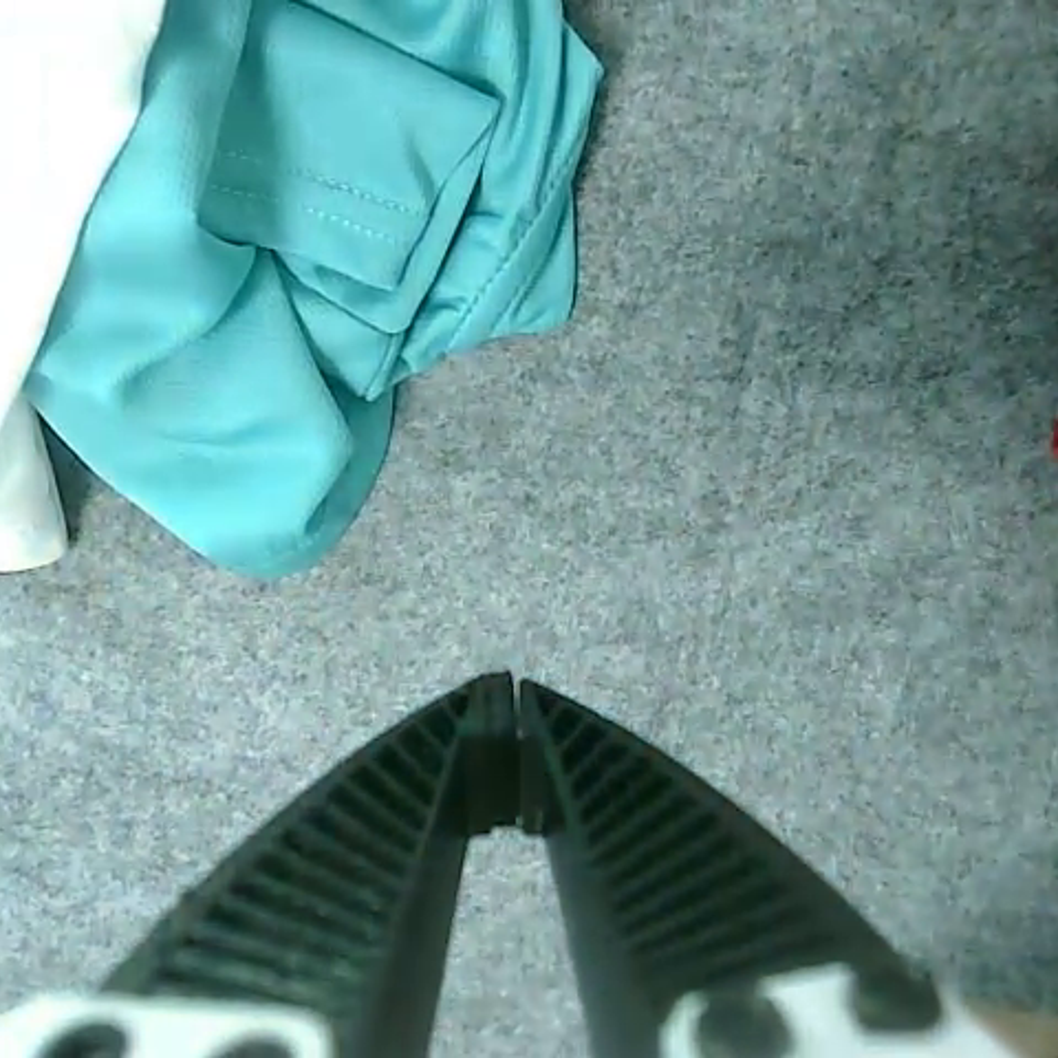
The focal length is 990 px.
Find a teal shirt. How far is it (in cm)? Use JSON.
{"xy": [336, 203], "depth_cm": 20.0}
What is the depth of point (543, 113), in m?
0.201
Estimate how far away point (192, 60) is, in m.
0.170
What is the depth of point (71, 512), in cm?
25.4
